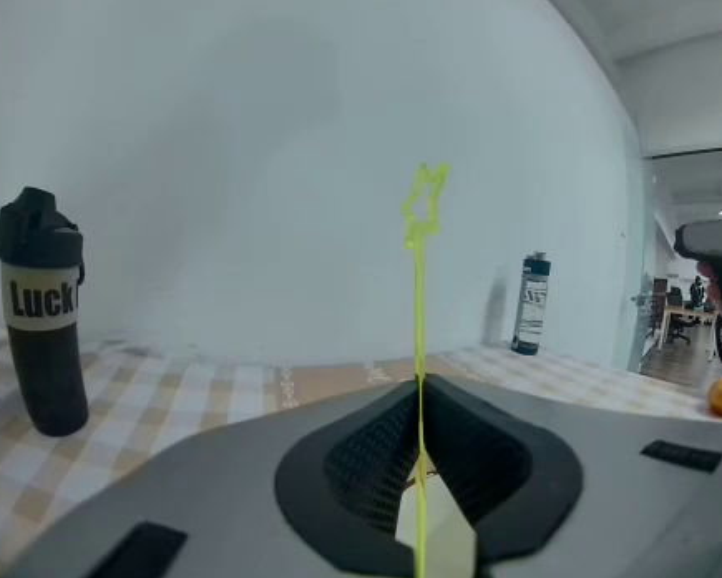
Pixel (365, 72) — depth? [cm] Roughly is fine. 40
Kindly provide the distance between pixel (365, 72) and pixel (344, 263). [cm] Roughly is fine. 39
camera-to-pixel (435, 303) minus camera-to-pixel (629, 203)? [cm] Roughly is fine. -45
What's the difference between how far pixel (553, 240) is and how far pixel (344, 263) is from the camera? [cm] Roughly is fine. 21
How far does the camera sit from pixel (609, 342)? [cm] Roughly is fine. 104
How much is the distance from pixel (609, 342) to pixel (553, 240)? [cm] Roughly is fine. 103
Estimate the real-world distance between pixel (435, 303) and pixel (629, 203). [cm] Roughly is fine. 176
